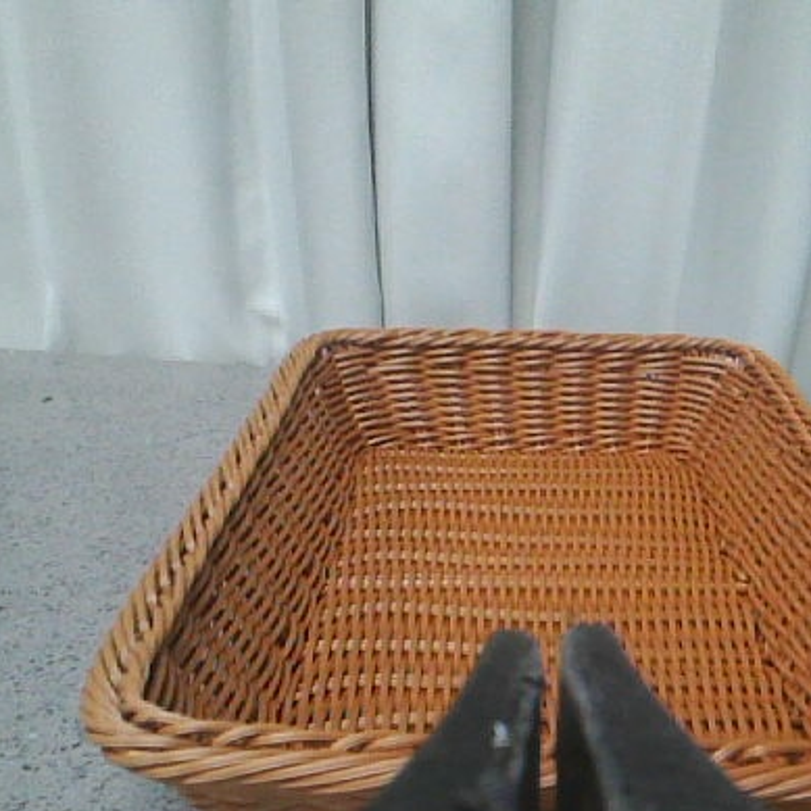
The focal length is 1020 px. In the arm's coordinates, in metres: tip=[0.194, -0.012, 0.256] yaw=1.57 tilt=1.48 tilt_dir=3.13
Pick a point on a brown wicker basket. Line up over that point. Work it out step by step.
Brown wicker basket: at (257, 480)
Spot straight below the gripper: below the image
Error right in the image: about -0.094 m
Error up in the image: about 0.252 m
Image right, in the arm's axes = (cos(yaw), sin(yaw)) = (cos(1.57), sin(1.57)) = (0.001, 1.000)
Image up, in the arm's axes = (-sin(yaw), cos(yaw)) = (-1.000, 0.001)
Move = error right * image right + error up * image up = -0.094 * (0.001, 1.000) + 0.252 * (-1.000, 0.001) = (-0.252, -0.094) m
New position = tip + move = (0.194, -0.012) + (-0.252, -0.094) = (-0.058, -0.106) m
Length of the move = sqrt((-0.252)^2 + (-0.094)^2) = 0.269 m
Already lined up (within 0.02 m)? 0.269 >= 0.02, so no
